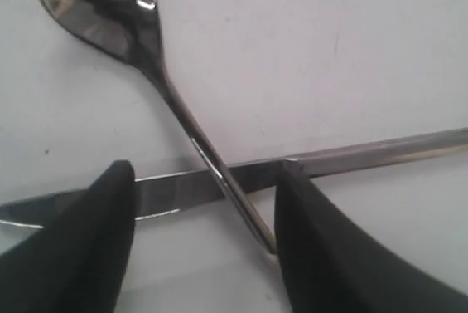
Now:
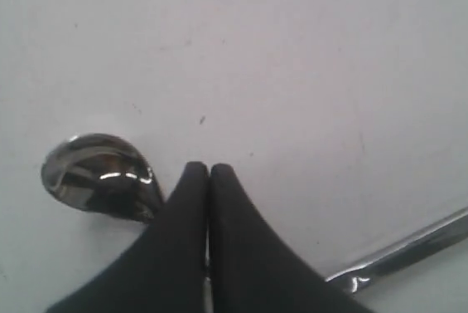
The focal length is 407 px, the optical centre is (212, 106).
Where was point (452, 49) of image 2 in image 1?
out of view
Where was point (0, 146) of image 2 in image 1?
out of view
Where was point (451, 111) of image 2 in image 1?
[409, 41]
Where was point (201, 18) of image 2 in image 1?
out of view
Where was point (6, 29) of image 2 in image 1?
out of view
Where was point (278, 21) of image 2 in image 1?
out of view
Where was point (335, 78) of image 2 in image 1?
out of view
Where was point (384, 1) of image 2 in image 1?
out of view
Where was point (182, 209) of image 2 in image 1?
on the gripper
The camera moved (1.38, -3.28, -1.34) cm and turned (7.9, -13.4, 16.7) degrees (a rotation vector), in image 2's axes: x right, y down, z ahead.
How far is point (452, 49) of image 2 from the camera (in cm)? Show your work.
Same point in image 1: out of view, so can't triangulate
Depth by eye: about 15.4 cm
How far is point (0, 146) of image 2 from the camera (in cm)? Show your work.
Same point in image 1: out of view, so can't triangulate
Depth by eye: about 13.9 cm
